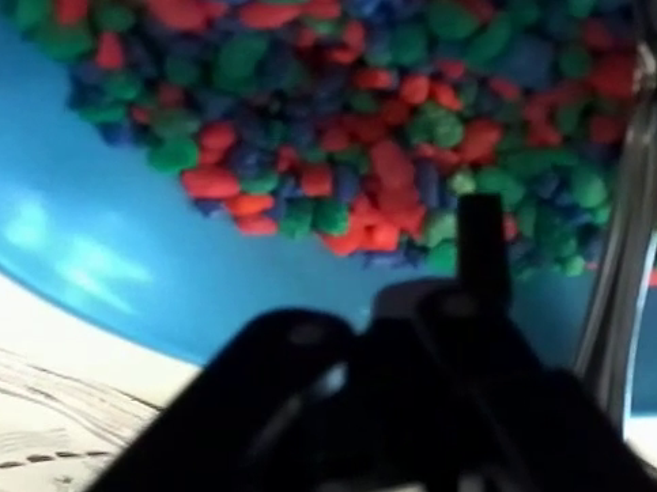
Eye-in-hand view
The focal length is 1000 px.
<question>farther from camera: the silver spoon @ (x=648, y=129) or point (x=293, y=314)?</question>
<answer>the silver spoon @ (x=648, y=129)</answer>
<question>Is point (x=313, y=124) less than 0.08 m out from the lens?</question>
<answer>no</answer>
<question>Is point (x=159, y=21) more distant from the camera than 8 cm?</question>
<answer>yes</answer>
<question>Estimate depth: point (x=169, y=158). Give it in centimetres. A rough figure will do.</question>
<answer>16 cm</answer>
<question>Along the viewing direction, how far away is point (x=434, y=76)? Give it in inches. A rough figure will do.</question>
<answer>6 in</answer>
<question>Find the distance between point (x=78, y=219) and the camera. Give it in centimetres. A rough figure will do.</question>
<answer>16 cm</answer>
